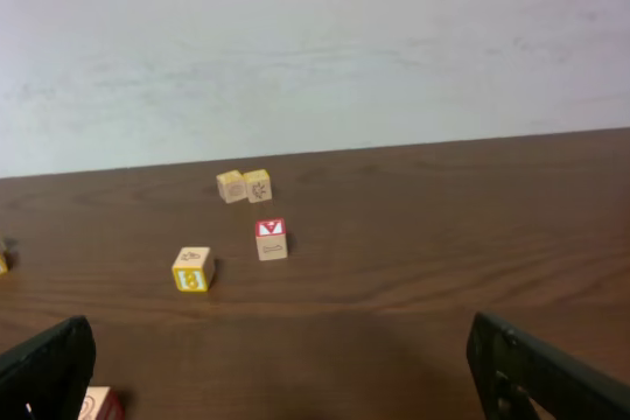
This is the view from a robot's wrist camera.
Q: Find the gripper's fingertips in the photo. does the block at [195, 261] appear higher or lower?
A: higher
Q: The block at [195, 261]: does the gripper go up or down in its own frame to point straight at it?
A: down
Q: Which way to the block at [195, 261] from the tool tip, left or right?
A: left
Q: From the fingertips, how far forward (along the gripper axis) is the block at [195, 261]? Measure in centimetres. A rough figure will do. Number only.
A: 23
